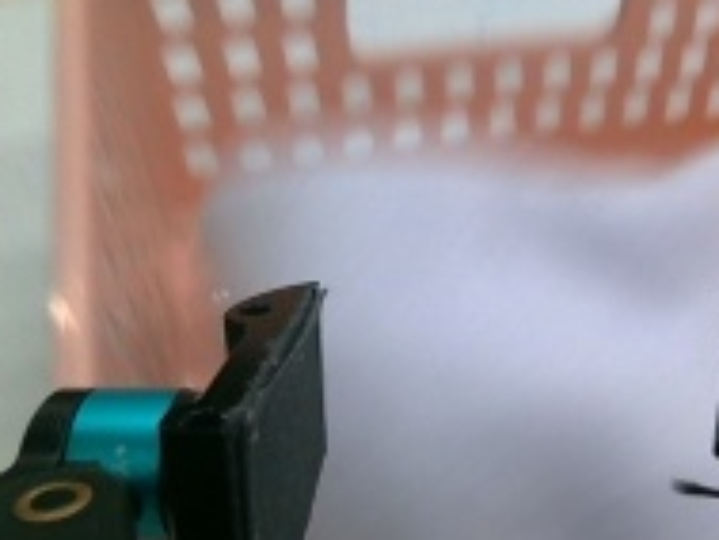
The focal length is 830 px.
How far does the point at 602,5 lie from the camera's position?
0.34 m

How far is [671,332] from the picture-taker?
23.4cm

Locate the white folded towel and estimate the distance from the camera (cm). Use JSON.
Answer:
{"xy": [534, 325], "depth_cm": 23.4}

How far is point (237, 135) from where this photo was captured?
24.5 centimetres

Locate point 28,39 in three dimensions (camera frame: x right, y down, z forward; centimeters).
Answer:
(-12.6, -8.8, 33.5)

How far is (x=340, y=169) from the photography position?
0.26 m

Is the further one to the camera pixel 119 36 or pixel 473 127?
pixel 473 127

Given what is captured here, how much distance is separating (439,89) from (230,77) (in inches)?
2.38

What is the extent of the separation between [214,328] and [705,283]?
14.7 cm

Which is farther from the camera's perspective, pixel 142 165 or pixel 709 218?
pixel 709 218

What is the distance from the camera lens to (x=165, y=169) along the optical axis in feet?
0.80

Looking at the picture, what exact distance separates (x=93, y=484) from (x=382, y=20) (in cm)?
28.4

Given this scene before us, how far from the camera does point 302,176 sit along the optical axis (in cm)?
26.0

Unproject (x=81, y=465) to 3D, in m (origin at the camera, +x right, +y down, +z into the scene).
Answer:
(-0.023, 0.017, 0.072)

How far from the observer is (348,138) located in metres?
0.25

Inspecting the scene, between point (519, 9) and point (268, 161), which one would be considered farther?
point (519, 9)

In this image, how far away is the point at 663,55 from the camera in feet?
0.82

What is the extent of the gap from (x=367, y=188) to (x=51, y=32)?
0.542ft
